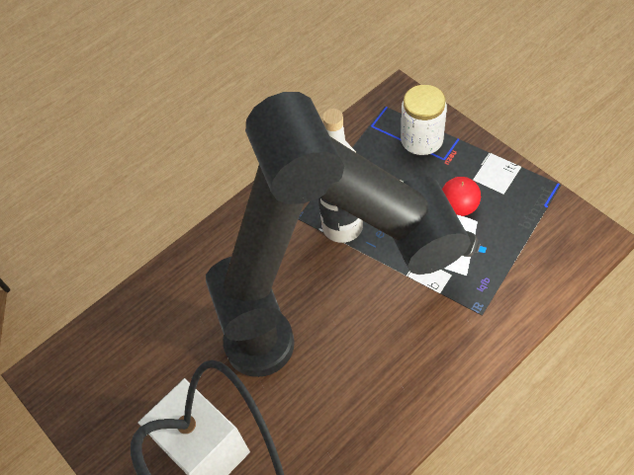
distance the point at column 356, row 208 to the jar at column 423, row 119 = 0.51 metres.
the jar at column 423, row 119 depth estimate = 1.36 metres.
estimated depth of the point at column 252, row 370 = 1.21 metres.
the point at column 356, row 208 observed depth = 0.91 metres.
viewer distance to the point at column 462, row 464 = 1.99 metres.
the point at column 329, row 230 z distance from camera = 1.34 metres.
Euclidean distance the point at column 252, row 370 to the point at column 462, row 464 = 1.01 metres.
